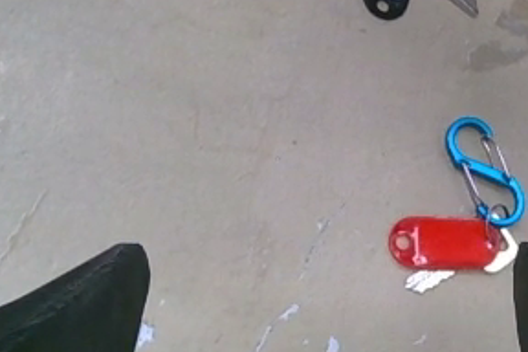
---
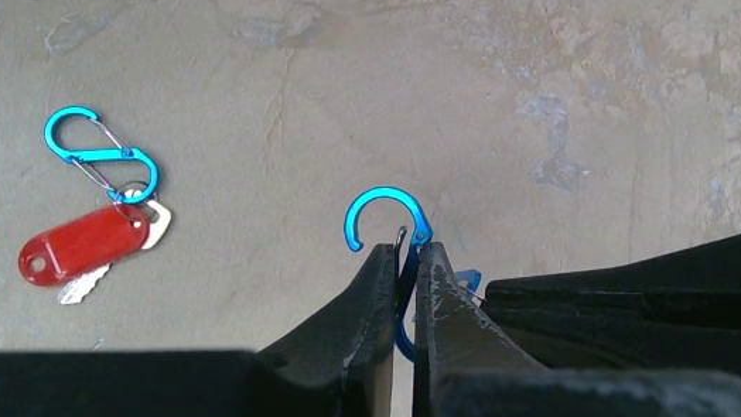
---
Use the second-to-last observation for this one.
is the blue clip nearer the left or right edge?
right
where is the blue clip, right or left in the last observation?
left
